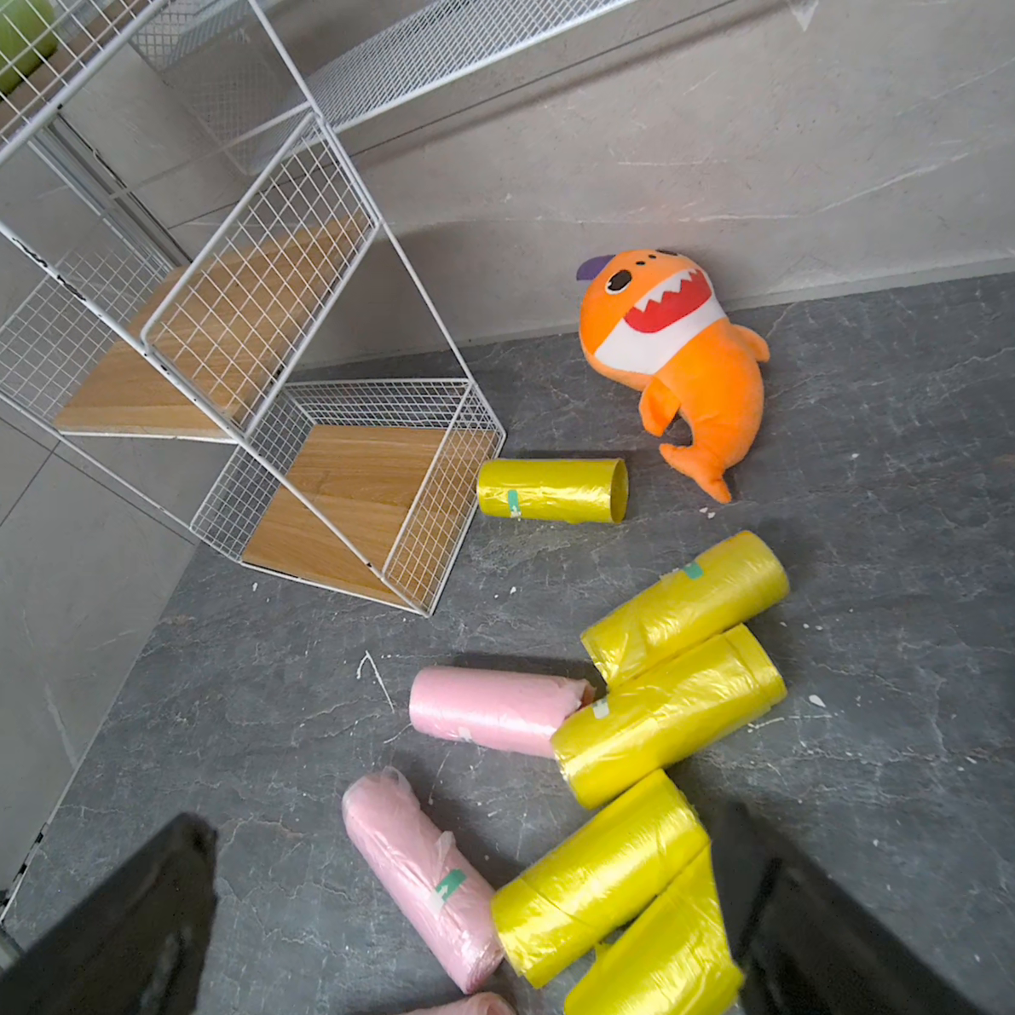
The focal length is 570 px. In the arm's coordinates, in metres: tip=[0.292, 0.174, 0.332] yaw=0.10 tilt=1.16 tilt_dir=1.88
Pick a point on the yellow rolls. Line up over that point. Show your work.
Yellow rolls: pixel (601, 878)
Going straight down, the gripper lands at: (708, 936)
Offset right in the image ≈ -0.054 m
Offset up in the image ≈ 0.026 m
Image right, in the arm's axes = (cos(yaw), sin(yaw)) = (cos(0.10), sin(0.10)) = (0.995, 0.100)
Image up, in the arm's axes = (-sin(yaw), cos(yaw)) = (-0.100, 0.995)
Move = offset right · image right + offset up · image up = -0.054 · (0.995, 0.100) + 0.026 · (-0.100, 0.995) = (-0.056, 0.020) m
Target = tip + move = (0.292, 0.174) + (-0.056, 0.020) = (0.236, 0.194) m
Distance to move = √((-0.056)² + 0.020²) = 0.059 m
Lined up before the move (within 0.02 m)? 0.059 ≥ 0.02, so no
